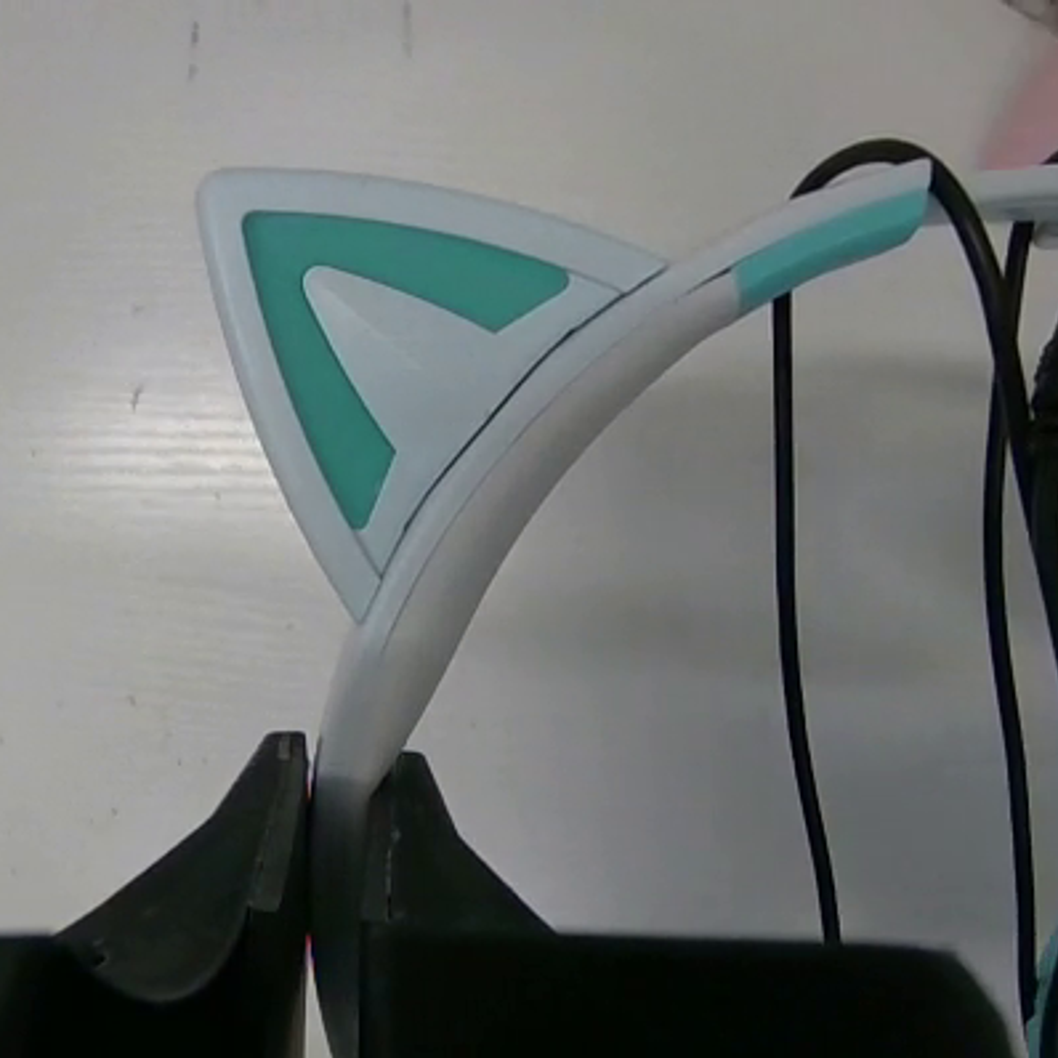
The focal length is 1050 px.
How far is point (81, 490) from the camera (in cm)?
33.3
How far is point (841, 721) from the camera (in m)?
0.310
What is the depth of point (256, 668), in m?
0.333
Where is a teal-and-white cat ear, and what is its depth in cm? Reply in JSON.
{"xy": [386, 307], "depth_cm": 11.7}
